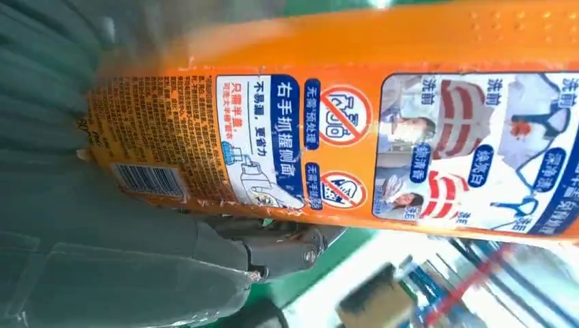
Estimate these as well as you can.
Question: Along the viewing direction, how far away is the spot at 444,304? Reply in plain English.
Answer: Along the camera's viewing axis, the spot at 444,304 is 6.6 ft out.

